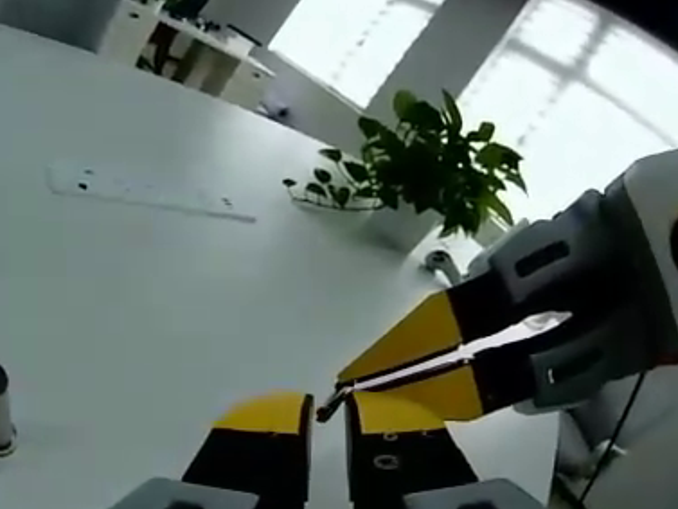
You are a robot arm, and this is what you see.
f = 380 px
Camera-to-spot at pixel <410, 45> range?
2.74 meters
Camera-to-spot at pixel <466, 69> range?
2.47 meters
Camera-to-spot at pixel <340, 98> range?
3.11 meters
